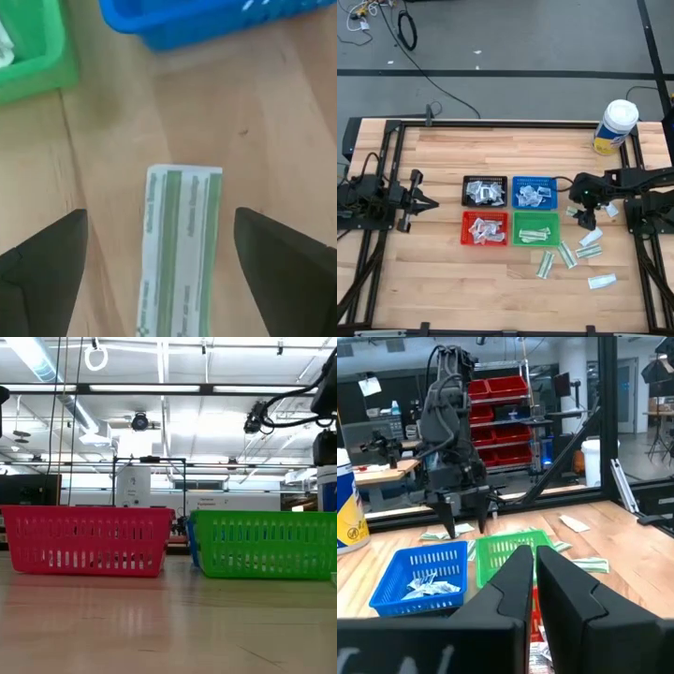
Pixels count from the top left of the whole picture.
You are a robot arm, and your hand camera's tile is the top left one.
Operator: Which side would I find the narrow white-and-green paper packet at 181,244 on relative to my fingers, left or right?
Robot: right
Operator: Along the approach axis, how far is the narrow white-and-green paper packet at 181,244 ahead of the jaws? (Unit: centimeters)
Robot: 3.0
